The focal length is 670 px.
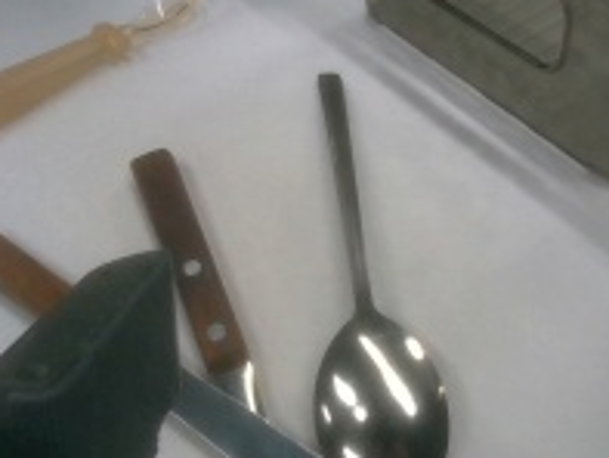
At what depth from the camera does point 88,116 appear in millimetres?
293

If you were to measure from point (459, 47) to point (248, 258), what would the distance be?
0.396ft

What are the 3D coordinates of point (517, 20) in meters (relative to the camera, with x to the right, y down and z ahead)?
(0.077, -0.075, 0.239)

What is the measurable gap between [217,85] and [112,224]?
0.082 metres

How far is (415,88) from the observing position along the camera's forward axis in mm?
281

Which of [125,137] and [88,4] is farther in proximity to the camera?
[88,4]

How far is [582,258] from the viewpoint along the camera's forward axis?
0.217 metres

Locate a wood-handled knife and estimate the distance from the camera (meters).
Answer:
(205, 397), 0.195 meters

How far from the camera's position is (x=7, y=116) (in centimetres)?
29.5

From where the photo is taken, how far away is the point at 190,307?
21.4 cm

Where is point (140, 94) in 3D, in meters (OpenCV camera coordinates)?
(-0.071, -0.058, 0.299)

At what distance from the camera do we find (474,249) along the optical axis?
0.225m

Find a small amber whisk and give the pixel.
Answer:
[57,60]

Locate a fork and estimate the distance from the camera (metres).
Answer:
(227, 338), 0.203 metres

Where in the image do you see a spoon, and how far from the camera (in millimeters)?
[375,391], 186 millimeters

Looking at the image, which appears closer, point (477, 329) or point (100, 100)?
point (477, 329)

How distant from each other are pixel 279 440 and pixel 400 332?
46 millimetres

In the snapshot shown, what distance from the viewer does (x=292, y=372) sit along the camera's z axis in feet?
0.671

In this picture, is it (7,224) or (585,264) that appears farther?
(7,224)

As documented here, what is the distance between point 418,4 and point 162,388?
22.6cm

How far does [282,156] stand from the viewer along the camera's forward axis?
0.868ft
